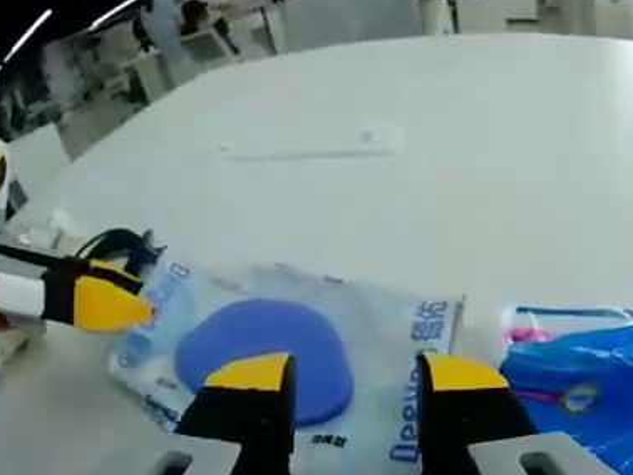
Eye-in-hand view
The spot at pixel (x=265, y=116) or the spot at pixel (x=77, y=64), which one's closer? the spot at pixel (x=265, y=116)
camera distance: the spot at pixel (x=268, y=101) less than the blue tissue pack at pixel (x=613, y=385)? nope
What's the distance to the spot at pixel (x=257, y=385) from the camera position? approximately 9.3 centimetres
